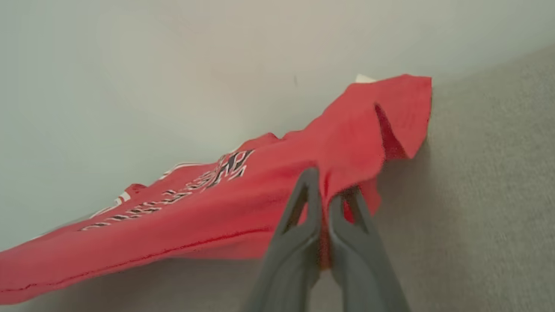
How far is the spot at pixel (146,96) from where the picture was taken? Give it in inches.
about 23.3in

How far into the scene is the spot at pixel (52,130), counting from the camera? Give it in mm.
about 696mm

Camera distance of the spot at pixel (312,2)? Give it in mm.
about 433mm

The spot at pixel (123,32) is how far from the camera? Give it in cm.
about 53.3cm

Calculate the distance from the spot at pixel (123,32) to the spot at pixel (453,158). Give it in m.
about 0.471m

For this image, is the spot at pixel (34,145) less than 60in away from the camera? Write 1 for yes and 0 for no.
1

